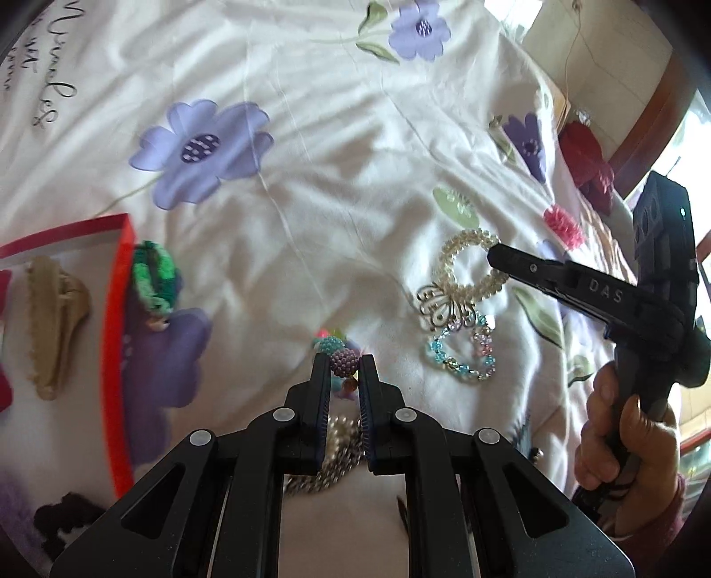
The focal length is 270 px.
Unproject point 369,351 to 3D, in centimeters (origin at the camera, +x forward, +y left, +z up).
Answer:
(17.9, -1.8, -3.8)

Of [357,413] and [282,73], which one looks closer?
[357,413]

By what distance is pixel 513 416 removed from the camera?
0.15 metres

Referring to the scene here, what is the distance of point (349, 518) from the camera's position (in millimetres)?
114

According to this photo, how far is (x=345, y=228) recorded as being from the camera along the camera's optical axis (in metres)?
0.23

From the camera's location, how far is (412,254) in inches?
9.03

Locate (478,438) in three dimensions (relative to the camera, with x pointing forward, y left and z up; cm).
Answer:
(6.4, -3.9, -4.2)

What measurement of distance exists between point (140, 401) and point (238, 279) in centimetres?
11.0

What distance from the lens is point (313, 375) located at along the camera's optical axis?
0.334 ft

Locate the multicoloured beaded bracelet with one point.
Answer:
(340, 354)

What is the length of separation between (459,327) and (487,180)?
291 mm

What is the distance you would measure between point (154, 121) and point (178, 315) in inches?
9.60

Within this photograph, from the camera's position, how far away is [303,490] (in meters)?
0.12

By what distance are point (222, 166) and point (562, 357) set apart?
1.264 ft

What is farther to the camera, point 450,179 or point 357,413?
point 450,179

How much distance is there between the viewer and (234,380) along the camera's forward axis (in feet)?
0.49

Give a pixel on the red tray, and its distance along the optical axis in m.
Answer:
[117,311], 0.131 m

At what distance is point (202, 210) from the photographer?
216 mm

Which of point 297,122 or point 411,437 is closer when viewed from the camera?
point 411,437
